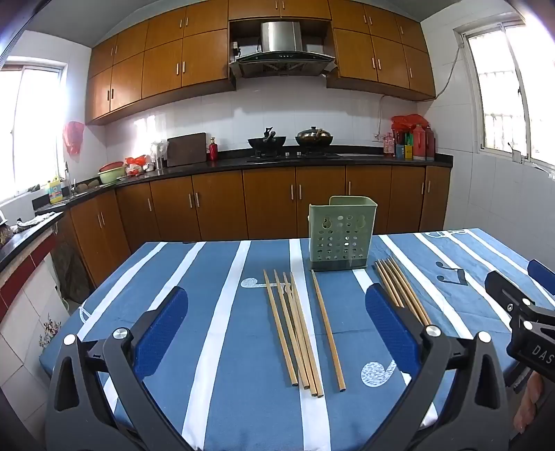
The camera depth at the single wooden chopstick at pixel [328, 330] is 275 mm.
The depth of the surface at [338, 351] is 242 mm.
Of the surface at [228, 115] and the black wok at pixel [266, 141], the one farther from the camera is the surface at [228, 115].
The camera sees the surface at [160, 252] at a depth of 527 mm.
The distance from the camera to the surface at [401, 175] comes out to 1507 mm.
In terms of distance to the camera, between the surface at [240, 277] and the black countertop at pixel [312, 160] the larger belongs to the black countertop at pixel [312, 160].
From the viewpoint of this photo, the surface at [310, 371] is 213 mm away.
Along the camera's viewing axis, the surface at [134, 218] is 1514 mm out.
